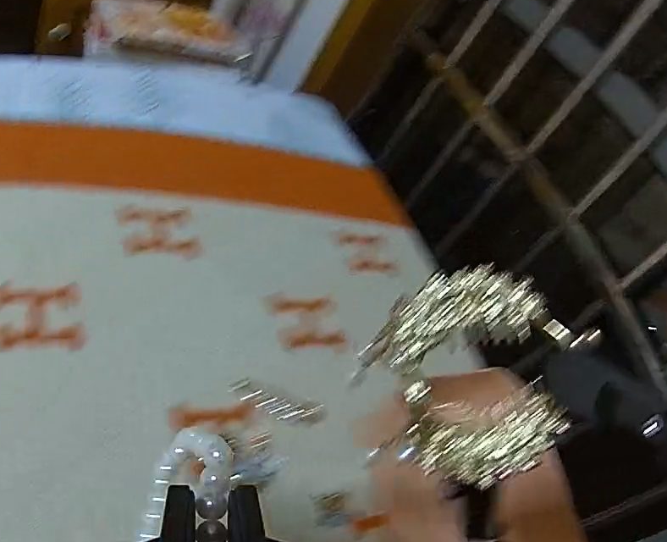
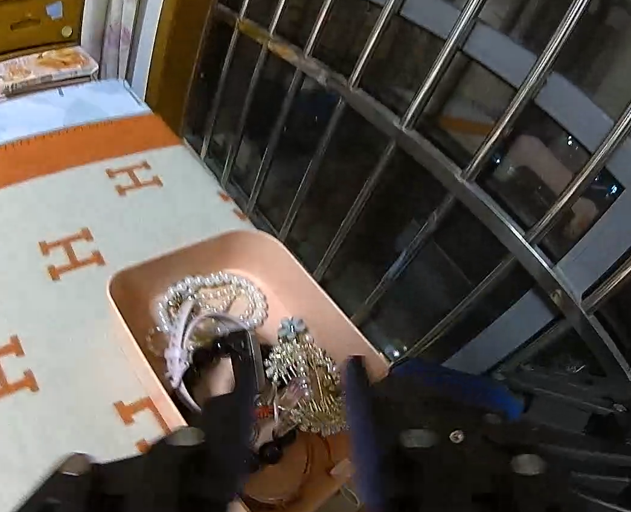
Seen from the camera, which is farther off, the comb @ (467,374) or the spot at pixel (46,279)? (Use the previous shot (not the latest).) The comb @ (467,374) lies farther out.
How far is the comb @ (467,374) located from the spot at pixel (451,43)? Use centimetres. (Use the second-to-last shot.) It's about 70 centimeters.
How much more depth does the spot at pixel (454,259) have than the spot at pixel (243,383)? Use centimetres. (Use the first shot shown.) About 54 centimeters further away.
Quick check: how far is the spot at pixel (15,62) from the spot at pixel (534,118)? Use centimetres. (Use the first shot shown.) Around 66 centimeters, point to point.
